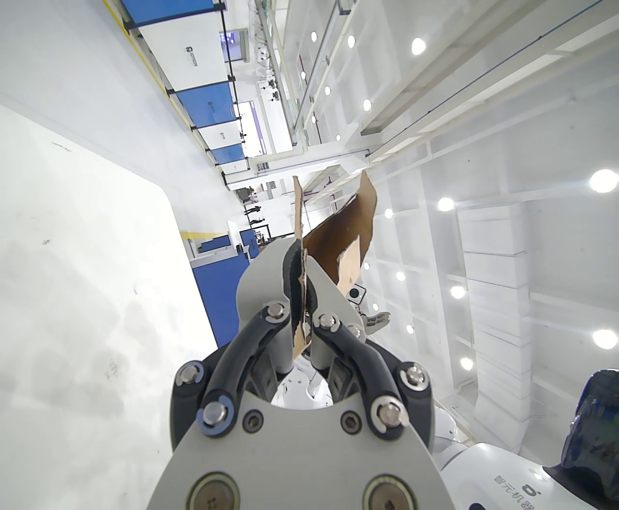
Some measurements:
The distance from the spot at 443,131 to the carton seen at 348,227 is 542.6 centimeters.
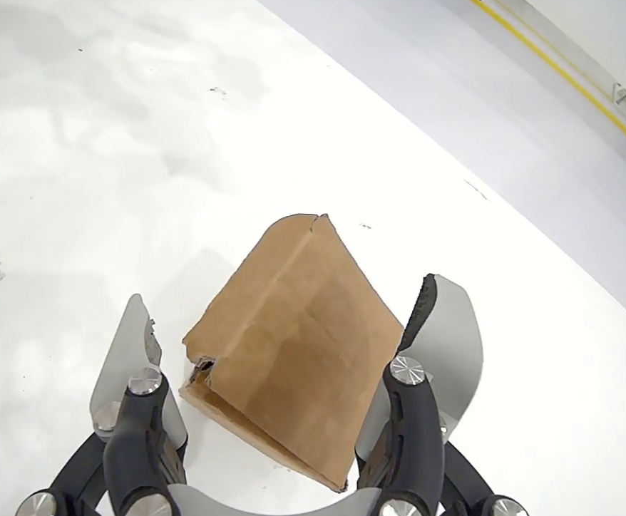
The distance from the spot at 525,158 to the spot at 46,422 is 193.5 centimeters.
